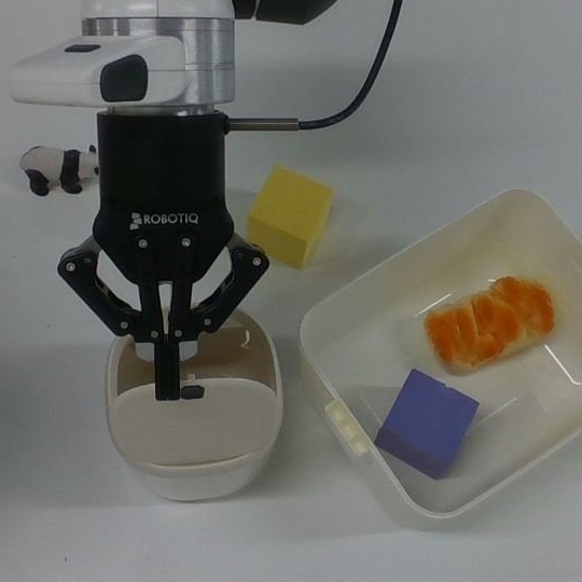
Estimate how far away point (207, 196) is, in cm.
55.0
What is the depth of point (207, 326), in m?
0.579
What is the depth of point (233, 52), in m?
0.551
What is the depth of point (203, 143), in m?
0.542
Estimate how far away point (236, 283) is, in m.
0.576
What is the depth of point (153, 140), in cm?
53.1
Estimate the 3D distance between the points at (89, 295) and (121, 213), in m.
0.052
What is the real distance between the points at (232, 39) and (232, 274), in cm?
13.9
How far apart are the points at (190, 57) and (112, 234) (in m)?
0.115
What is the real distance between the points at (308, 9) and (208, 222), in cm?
16.3
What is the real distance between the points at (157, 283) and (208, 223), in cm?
4.7
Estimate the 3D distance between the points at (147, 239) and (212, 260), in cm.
4.3
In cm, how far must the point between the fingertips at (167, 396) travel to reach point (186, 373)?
2.1
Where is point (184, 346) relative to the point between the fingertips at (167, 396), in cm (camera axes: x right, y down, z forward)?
1.2, -3.2, -1.2
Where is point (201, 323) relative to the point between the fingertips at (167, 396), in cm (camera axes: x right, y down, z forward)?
2.2, -4.6, -1.3
